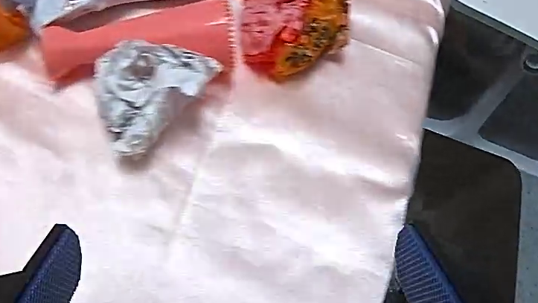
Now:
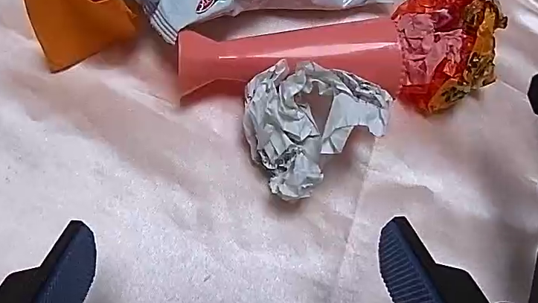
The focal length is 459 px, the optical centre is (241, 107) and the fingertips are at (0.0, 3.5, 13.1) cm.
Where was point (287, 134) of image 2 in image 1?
[125, 101]
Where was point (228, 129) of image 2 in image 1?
[91, 103]
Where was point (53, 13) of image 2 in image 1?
out of view
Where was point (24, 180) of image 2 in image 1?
out of view
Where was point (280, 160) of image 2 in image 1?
[123, 124]
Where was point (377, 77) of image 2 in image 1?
[209, 48]
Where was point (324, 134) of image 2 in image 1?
[150, 98]
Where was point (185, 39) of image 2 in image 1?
[50, 33]
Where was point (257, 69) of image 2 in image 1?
[104, 51]
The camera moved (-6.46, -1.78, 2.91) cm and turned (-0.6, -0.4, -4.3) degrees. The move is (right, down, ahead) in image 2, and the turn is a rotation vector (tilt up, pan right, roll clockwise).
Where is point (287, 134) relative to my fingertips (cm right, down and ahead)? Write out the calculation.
Same point in image 1: (125, 101)
Lens distortion: small
Corrected for the turn = (125, 101) rotated by (0.6, 0.4, 4.3) degrees = (129, 88)
Disparity in x = 129 - 287 = -158 px
Pixels from centre = 129 - 241 = -112 px
Depth = (focal length · move right - pixels from centre · move ahead) / disparity = (459 · (-6.46) - (-112) · 2.91) / (-158) = (-2965.14 - (-325.92)) / (-158) = -2639.22 / (-158) = 16.7 cm
Right of the camera = (x - centre x) · depth / focal length = (287 - 241) · 16.7 / 459 = 1.7 cm
Down from the camera = (y - centre y) · depth / focal length = (134 - 107) · 16.7 / 459 = 1.0 cm
Offset = (right, down, depth) - fingertips = (1.7, 1.0, 16.7) - (0.0, 3.5, 13.1) = (1.7, -2.5, 3.6) cm
Between the fingers? no
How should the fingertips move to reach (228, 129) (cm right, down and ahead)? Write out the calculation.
Same point in image 1: (91, 103)
Lens distortion: small
Corrected for the turn = (91, 103) rotated by (0.6, 0.4, 4.3) degrees = (95, 87)
Disparity in x = 95 - 228 = -133 px
Pixels from centre = 95 - 241 = -146 px
Depth = (focal length · move right - pixels from centre · move ahead) / disparity = (459 · (-6.46) - (-146) · 2.91) / (-133) = (-2965.14 - (-424.86)) / (-133) = -2540.28 / (-133) = 19.1 cm
Right of the camera = (x - centre x) · depth / focal length = (228 - 241) · 19.1 / 459 = -0.5 cm
Down from the camera = (y - centre y) · depth / focal length = (129 - 107) · 19.1 / 459 = 0.9 cm
Offset = (right, down, depth) - fingertips = (-0.5, 0.9, 19.1) - (0.0, 3.5, 13.1) = (-0.5, -2.6, 6.0) cm
Between the fingers? no
